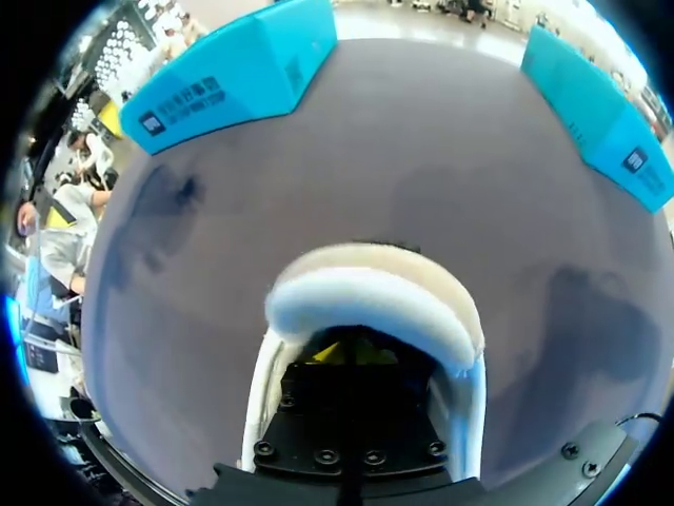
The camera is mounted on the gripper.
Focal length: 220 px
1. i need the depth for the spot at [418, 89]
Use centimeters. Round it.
The spot at [418, 89] sits 21 centimeters from the camera.
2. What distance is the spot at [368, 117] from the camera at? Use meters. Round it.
The spot at [368, 117] sits 0.20 meters from the camera.
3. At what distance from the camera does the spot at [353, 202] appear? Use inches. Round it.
The distance from the camera to the spot at [353, 202] is 7 inches.
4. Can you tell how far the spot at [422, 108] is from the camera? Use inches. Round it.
The distance between the lens and the spot at [422, 108] is 8 inches.
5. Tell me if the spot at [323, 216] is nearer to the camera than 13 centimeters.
No
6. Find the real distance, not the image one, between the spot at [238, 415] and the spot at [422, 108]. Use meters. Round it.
The vector from the spot at [238, 415] to the spot at [422, 108] has a length of 0.36 meters.
